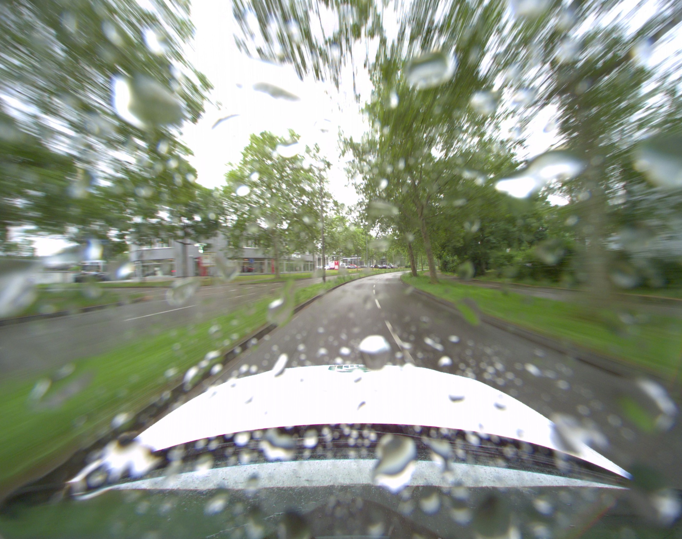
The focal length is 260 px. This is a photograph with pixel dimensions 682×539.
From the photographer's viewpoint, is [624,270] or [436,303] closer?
[436,303]

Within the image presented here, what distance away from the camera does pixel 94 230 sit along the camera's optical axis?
31.5 metres

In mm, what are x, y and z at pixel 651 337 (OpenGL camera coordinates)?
(5452, -1221, -4550)

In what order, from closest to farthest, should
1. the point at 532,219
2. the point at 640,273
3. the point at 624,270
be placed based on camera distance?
the point at 640,273 < the point at 624,270 < the point at 532,219

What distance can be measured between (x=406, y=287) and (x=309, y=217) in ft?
63.2

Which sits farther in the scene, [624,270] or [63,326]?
[624,270]

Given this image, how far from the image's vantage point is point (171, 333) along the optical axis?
15.3 ft

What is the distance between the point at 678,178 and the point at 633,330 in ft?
38.0

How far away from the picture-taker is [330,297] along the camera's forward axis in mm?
13206

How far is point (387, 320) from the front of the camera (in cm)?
726

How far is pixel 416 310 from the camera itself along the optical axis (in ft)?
29.8

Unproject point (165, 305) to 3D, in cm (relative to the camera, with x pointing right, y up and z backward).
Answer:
(-734, -151, -1039)

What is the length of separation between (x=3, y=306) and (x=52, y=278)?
38.3 m

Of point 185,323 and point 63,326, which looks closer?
point 185,323

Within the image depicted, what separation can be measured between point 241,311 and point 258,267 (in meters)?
44.5

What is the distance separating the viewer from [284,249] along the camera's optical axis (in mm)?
41434

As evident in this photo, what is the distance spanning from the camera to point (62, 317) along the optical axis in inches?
313

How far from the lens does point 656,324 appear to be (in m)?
5.22

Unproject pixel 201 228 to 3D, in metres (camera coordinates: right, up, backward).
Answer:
(-14.15, 3.87, -25.06)

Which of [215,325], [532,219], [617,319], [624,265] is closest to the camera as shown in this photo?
[215,325]

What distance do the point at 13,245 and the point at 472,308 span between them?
5138 cm

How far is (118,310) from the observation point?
360 inches

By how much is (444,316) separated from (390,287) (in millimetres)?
12302
